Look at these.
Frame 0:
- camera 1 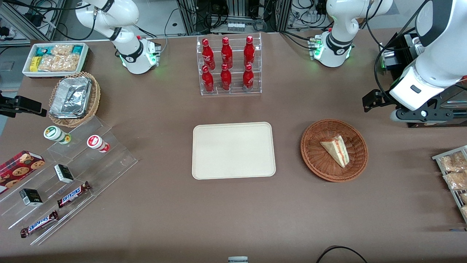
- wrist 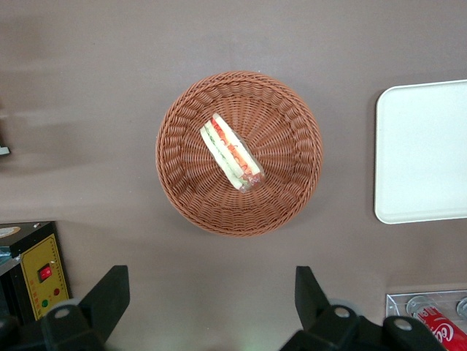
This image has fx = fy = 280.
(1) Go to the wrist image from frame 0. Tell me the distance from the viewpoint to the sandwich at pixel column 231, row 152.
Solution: 17.8 inches
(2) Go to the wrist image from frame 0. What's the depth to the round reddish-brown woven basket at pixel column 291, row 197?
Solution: 20.9 inches
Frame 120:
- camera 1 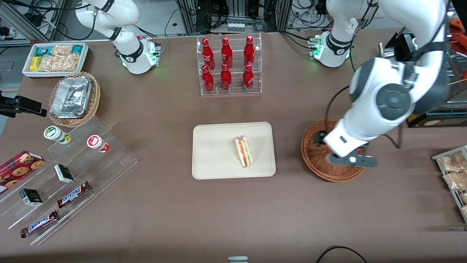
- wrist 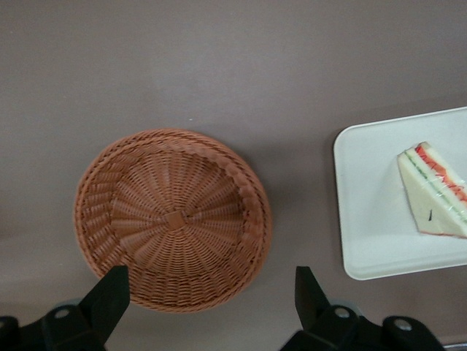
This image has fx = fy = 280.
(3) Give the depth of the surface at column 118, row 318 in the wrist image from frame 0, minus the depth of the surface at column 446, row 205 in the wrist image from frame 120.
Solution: -9.9 inches
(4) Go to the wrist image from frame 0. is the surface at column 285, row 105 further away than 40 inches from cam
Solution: Nope
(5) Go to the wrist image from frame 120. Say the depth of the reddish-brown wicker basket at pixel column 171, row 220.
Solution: 18.0 inches
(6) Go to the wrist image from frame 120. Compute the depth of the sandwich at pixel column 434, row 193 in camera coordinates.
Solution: 15.7 inches
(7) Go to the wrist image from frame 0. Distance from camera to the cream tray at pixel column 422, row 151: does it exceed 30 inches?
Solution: Nope
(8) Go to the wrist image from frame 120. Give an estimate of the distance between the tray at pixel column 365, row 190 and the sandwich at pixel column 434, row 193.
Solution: 3.7 inches
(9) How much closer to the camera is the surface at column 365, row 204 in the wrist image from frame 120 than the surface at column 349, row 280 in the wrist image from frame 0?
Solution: 5.7 inches
